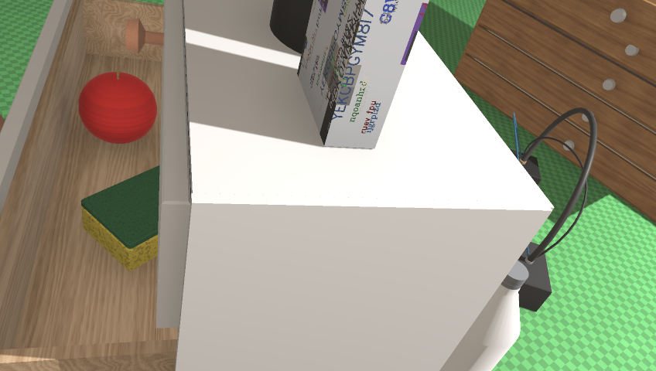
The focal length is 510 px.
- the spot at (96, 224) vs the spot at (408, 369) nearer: the spot at (408, 369)
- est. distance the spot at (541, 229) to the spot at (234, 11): 96 cm
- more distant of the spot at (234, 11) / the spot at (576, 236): the spot at (576, 236)
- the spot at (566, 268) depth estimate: 105 cm
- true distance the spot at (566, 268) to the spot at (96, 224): 93 cm
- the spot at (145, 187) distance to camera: 45 cm
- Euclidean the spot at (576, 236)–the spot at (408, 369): 93 cm
